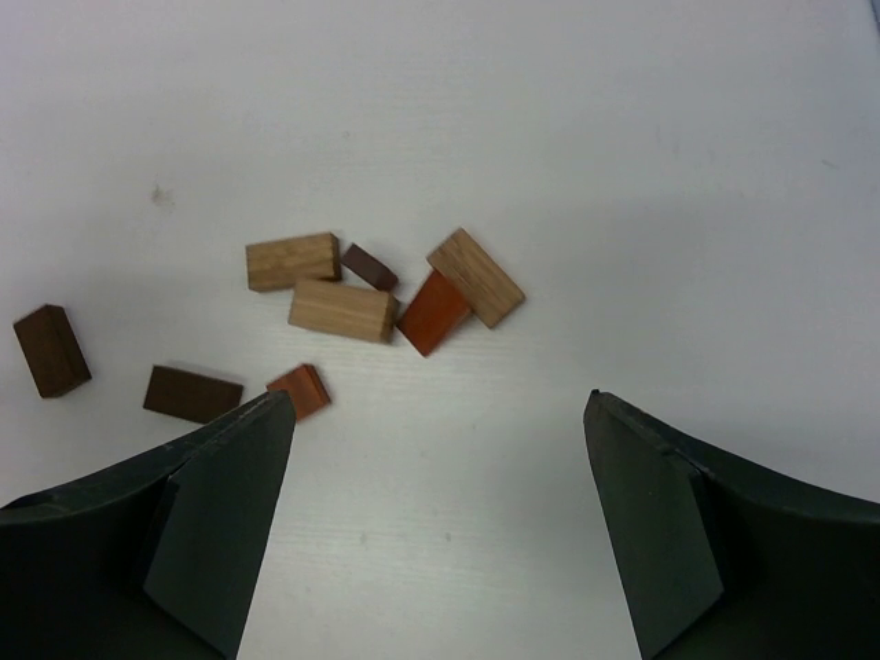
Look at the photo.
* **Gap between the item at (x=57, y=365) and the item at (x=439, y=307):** 21.8 cm
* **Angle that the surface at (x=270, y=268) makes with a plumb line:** 89°
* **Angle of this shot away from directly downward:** 10°
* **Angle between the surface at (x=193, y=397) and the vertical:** 88°
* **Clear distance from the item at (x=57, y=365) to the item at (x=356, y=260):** 19.7 cm
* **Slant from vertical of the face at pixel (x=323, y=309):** 90°
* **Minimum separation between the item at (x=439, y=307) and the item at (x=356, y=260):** 1.7 cm
